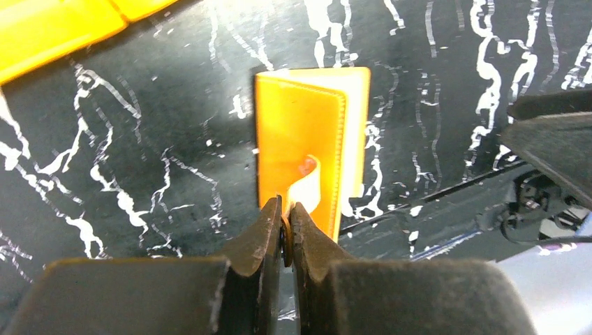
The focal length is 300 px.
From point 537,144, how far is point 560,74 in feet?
0.712

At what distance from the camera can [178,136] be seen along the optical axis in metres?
0.202

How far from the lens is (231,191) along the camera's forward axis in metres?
0.229

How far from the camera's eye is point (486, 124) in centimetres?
28.1

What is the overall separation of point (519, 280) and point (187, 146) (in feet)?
1.504

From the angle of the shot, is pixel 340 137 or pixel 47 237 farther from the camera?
pixel 47 237

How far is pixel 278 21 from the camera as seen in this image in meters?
0.195

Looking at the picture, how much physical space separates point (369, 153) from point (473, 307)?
23.0 centimetres

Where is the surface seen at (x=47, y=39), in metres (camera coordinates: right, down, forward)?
(-0.112, -0.061, 0.138)

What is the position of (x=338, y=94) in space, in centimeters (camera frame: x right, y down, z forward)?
(2.4, -3.8, 15.0)

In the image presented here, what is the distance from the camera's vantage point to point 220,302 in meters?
0.036

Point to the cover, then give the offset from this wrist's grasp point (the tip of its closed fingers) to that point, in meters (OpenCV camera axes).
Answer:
(297, 132), offset (0.006, -0.039, 0.026)

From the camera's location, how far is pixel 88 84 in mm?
176

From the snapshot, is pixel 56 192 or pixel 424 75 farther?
pixel 424 75

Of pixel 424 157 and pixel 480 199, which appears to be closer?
pixel 424 157

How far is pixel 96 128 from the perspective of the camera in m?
0.186

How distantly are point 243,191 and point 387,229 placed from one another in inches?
5.95

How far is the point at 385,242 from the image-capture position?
300 millimetres
